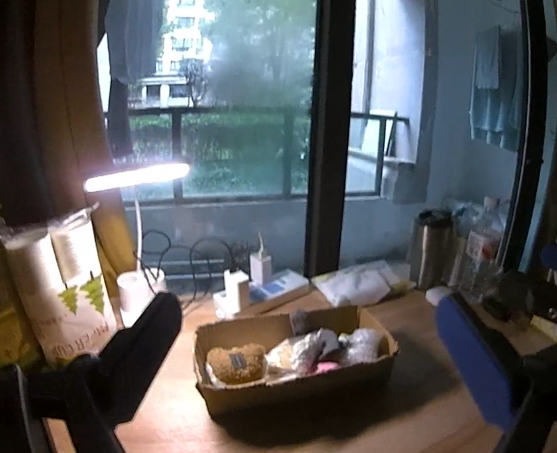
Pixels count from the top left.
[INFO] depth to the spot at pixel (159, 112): 60.0cm
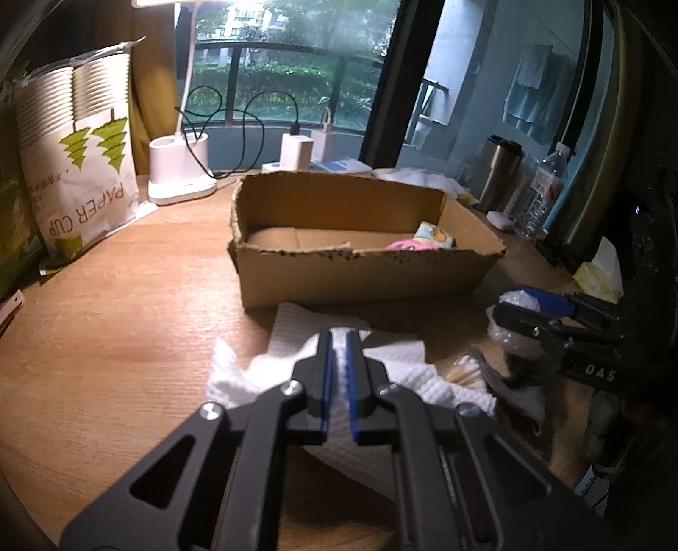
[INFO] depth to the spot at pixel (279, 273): 17.4cm
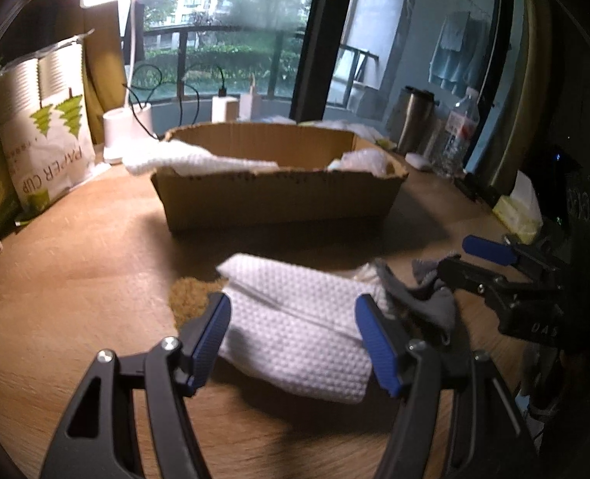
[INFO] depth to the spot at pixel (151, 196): 24.2cm
